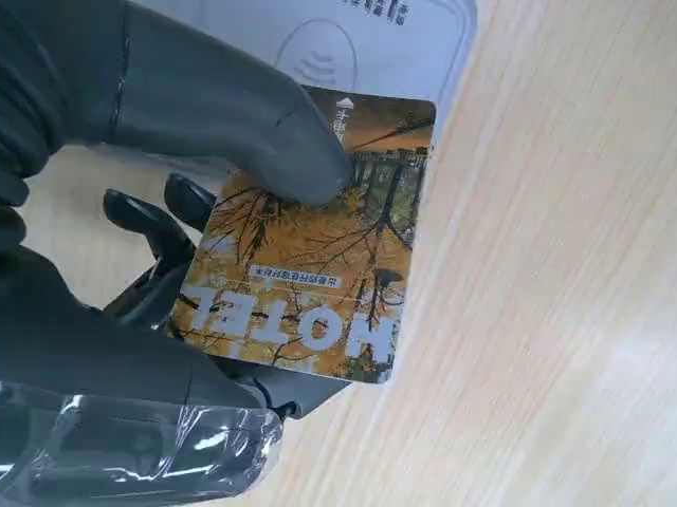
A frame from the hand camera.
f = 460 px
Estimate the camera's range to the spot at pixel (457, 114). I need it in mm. ~200 mm.
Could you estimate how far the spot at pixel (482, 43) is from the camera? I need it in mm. ~191 mm.
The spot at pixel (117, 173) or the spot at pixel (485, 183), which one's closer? The spot at pixel (117, 173).
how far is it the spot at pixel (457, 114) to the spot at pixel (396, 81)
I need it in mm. ~50 mm.
